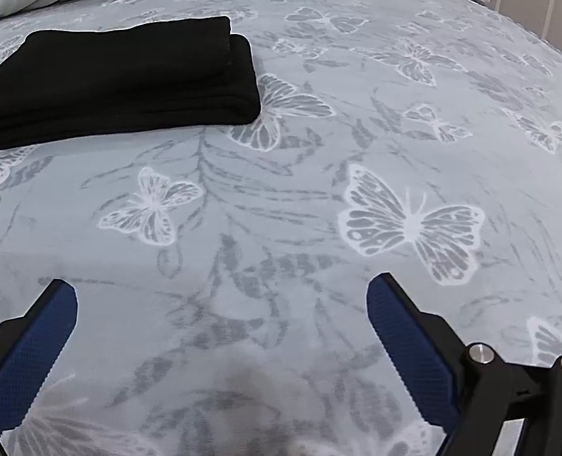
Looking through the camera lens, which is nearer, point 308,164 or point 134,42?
point 308,164

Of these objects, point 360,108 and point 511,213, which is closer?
point 511,213

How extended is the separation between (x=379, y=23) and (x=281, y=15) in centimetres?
17.9

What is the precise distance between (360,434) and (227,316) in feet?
0.320

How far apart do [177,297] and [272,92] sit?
0.805 ft

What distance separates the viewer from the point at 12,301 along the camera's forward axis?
0.612 feet

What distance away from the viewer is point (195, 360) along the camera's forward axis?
0.600 feet

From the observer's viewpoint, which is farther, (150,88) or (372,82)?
(372,82)

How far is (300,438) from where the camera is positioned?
158mm

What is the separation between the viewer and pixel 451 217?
260 mm

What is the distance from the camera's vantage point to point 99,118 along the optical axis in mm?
293

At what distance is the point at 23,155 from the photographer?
279mm

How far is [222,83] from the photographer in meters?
0.314

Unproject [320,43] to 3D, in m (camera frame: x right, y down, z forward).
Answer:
(0.062, -0.256, 0.475)

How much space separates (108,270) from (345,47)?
431mm

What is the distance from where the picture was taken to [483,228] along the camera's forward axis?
0.253 m

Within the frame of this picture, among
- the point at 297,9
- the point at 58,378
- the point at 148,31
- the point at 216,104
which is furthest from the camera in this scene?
the point at 297,9

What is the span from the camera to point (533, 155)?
31.6 centimetres

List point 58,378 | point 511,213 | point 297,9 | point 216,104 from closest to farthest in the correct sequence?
point 58,378 → point 511,213 → point 216,104 → point 297,9

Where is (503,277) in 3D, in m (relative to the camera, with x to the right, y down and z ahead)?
(0.154, 0.039, 0.221)

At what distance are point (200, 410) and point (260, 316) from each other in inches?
2.48

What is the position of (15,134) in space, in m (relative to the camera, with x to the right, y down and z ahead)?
(-0.252, -0.084, 0.280)
